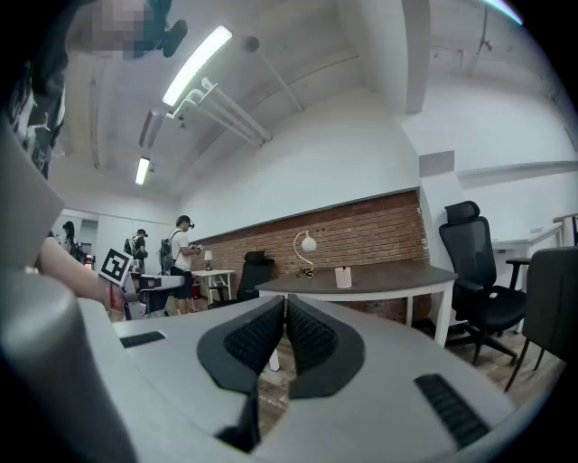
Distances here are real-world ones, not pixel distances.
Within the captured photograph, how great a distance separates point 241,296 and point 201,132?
2.87 m

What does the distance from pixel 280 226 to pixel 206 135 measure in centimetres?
226.1

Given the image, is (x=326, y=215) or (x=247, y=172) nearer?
(x=326, y=215)

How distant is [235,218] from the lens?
7.278 ft

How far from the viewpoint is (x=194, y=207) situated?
3170 mm

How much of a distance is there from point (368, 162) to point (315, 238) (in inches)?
40.97

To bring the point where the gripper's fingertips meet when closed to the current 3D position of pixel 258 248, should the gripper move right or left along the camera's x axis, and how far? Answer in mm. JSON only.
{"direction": "left", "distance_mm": 464}

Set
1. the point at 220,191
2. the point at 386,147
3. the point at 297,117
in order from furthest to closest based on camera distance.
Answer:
the point at 220,191, the point at 297,117, the point at 386,147

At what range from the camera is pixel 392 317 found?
1.07 meters

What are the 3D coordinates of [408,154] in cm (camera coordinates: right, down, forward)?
(117.3, -73.0, 99.3)

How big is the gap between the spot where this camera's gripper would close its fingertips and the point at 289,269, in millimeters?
1705

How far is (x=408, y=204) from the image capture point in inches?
44.82

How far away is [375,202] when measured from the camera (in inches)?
51.95

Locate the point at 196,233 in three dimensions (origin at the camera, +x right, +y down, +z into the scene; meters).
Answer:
(-2.267, 0.133, 2.959)

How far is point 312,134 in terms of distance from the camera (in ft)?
5.38

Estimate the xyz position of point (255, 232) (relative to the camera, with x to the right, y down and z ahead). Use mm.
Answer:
(-545, 72, 2127)

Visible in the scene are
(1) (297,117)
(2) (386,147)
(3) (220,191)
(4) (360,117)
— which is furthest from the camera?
(3) (220,191)

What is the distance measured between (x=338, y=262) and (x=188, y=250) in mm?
1995

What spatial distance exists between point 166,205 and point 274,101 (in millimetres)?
4345

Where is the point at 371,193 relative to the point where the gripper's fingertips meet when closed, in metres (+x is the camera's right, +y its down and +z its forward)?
(0.829, -0.406, 1.123)

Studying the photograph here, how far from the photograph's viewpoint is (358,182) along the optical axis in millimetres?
1306

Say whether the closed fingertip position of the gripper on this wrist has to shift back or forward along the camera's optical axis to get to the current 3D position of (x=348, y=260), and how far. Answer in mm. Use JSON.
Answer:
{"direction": "forward", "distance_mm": 1291}

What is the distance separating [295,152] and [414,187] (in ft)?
4.90

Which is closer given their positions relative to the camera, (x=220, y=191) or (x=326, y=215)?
(x=326, y=215)

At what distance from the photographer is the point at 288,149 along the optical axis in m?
1.81

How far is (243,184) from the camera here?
2210mm

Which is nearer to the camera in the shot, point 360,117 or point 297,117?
point 360,117
